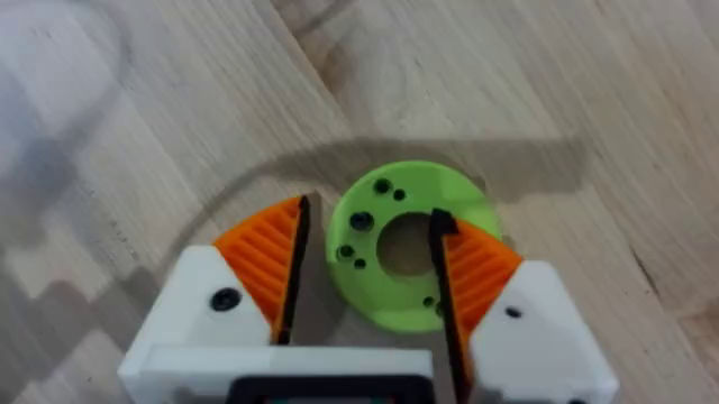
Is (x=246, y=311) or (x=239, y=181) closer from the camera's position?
(x=246, y=311)

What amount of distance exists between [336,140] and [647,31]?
174mm

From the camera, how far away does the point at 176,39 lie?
0.217 metres

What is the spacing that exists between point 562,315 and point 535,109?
0.117m

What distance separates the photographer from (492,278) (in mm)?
166

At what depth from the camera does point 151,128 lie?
0.221 m

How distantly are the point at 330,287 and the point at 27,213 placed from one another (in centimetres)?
17.1

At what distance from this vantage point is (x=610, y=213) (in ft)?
0.728

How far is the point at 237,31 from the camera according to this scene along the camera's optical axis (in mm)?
217

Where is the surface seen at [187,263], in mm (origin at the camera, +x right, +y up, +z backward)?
(-68, -26, -158)

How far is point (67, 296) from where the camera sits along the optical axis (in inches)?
8.93

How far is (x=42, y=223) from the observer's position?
0.736ft

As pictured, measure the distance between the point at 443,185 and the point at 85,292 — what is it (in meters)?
0.203

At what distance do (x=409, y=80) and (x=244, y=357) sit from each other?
0.525 feet

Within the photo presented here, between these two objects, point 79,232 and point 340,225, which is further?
point 79,232

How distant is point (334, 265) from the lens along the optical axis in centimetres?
20.6

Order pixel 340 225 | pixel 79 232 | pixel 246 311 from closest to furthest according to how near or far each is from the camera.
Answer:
pixel 246 311, pixel 340 225, pixel 79 232

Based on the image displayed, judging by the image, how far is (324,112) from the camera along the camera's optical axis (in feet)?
0.720

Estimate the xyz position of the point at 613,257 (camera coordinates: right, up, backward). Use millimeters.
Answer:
(136, -34, -223)

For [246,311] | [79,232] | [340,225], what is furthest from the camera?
[79,232]

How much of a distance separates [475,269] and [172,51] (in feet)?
0.620

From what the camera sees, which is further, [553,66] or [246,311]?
[553,66]

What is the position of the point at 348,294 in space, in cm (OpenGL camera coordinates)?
(-0.8, -5.0, -20.6)
